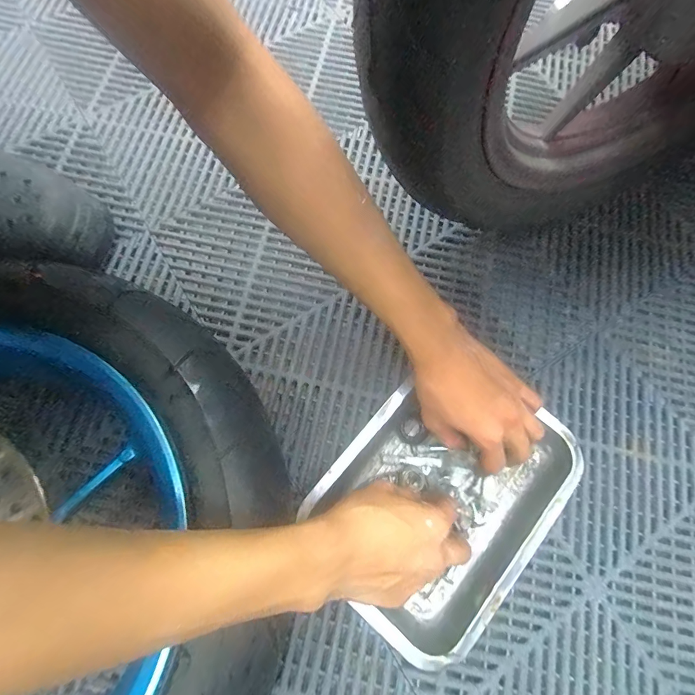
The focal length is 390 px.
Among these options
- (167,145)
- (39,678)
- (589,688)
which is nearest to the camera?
(39,678)

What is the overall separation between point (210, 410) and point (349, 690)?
286 mm

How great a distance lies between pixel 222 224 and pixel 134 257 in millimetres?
112

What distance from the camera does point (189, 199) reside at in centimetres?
49.7

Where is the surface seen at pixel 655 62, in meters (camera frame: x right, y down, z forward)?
(0.247, -0.228, 0.312)

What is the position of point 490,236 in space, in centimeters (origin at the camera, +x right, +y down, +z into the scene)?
(18.0, -14.0, 48.9)

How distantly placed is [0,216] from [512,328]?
0.552 meters

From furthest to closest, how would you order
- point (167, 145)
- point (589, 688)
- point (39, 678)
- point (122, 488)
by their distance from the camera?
point (167, 145) > point (589, 688) > point (122, 488) > point (39, 678)

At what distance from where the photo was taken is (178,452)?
0.302m

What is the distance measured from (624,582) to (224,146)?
53.0 centimetres

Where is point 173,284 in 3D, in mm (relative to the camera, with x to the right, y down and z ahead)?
(-205, -74, 459)

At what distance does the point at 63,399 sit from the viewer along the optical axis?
0.400m

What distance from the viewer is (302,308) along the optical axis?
0.456 m

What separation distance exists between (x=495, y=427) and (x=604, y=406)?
20.2cm

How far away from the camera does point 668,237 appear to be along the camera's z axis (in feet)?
1.649

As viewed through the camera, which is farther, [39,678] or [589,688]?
[589,688]

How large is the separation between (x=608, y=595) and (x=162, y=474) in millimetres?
433

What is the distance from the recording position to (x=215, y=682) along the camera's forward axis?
0.253 m

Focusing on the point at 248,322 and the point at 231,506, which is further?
the point at 248,322

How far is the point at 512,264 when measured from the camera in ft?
1.589

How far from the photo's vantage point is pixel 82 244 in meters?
0.407

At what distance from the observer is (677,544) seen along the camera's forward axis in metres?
0.398

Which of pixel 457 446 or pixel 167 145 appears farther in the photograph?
pixel 167 145
